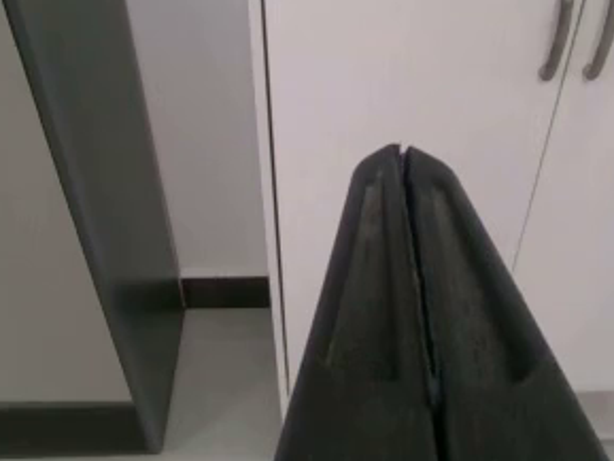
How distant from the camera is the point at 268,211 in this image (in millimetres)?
721

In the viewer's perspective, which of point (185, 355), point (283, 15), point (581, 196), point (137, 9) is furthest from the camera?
point (185, 355)

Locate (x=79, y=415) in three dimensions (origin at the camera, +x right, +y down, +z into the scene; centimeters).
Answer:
(-33.2, 26.9, 104.8)

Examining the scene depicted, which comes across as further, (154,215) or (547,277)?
(154,215)

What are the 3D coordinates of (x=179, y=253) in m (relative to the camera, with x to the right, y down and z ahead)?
(-0.227, 0.040, 1.255)

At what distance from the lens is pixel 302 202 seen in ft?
2.38

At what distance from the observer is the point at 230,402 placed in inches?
46.53

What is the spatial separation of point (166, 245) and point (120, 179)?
0.956 feet

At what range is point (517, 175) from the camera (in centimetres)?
71.5

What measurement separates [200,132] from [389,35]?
20.89 inches

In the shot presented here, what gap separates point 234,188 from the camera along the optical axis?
1148 mm

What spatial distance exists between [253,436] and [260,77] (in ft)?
2.34

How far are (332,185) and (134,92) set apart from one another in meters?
0.39

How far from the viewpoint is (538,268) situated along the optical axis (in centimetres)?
82.5

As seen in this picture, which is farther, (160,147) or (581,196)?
(160,147)

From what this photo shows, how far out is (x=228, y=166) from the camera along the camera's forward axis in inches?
43.83

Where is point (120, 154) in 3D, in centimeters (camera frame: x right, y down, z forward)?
(-23.5, -9.6, 88.5)

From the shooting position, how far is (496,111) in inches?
25.74

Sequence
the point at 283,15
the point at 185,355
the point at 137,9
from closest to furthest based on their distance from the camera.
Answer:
1. the point at 283,15
2. the point at 137,9
3. the point at 185,355

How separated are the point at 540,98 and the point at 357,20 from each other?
197mm

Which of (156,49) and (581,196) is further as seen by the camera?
(156,49)

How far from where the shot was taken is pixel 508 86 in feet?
2.07

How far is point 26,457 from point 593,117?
3.175ft
